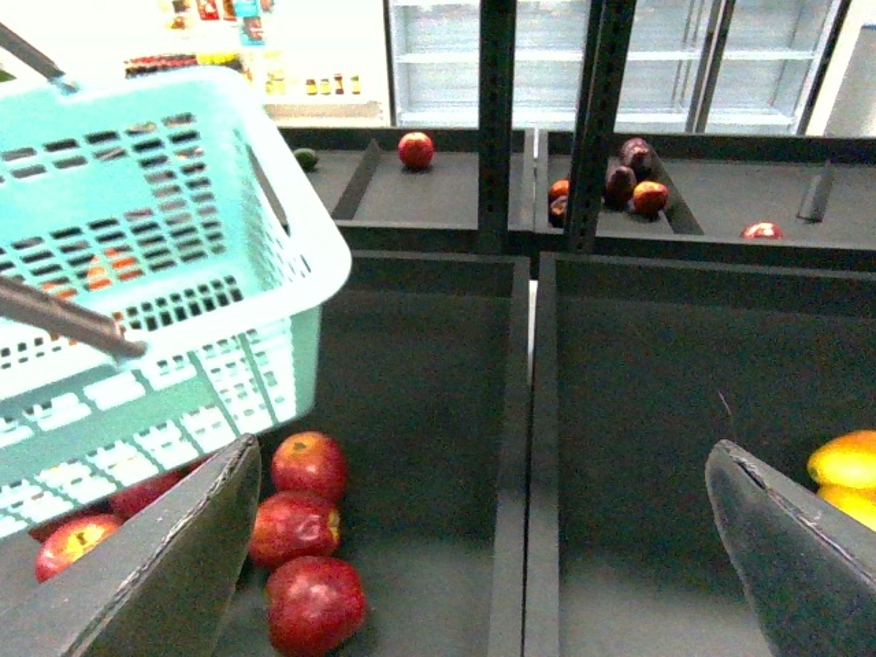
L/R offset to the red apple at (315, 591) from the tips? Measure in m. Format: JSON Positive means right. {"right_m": -0.110}
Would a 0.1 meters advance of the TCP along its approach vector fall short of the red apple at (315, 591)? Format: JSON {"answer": true}
